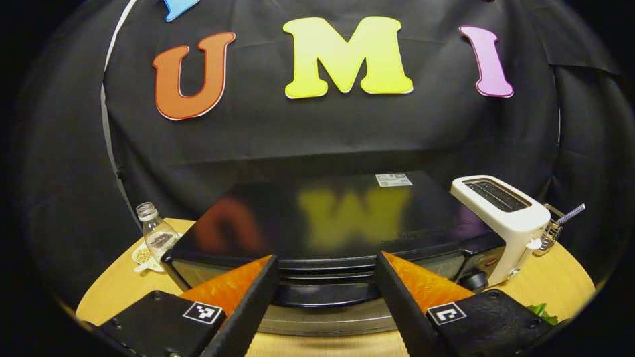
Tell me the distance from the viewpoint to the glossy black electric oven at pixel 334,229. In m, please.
The depth of the glossy black electric oven at pixel 334,229 is 0.180 m.

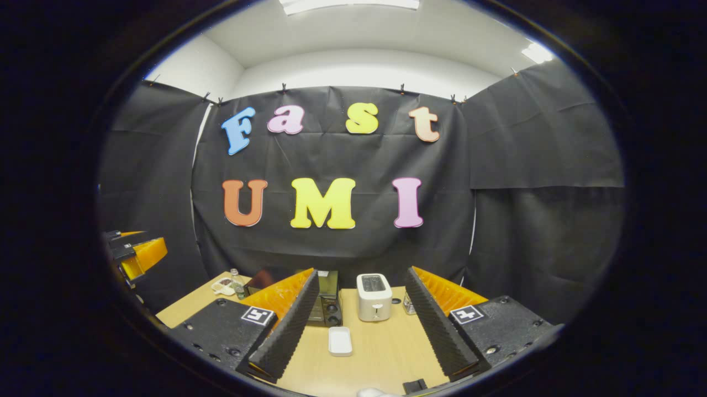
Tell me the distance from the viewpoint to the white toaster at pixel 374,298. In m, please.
The depth of the white toaster at pixel 374,298 is 0.518 m.

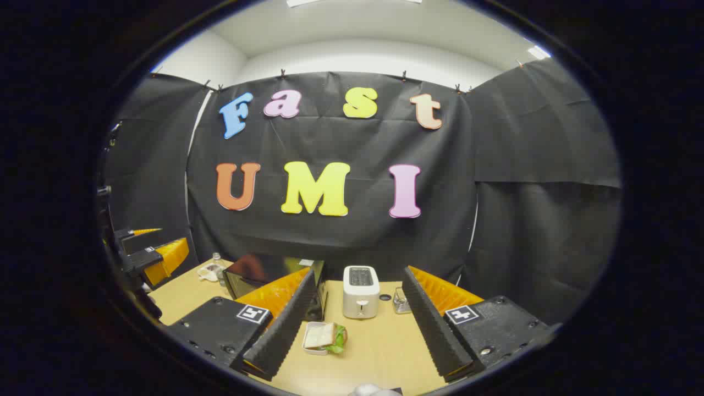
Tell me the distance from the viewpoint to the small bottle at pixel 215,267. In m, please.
The depth of the small bottle at pixel 215,267 is 0.461 m.

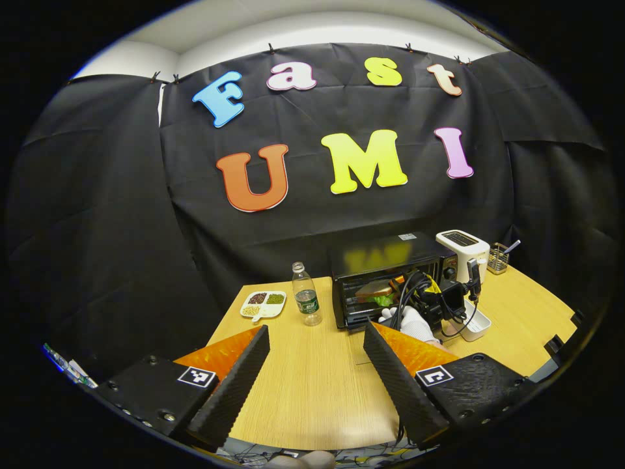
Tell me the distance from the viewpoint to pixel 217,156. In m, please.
The depth of pixel 217,156 is 0.764 m.

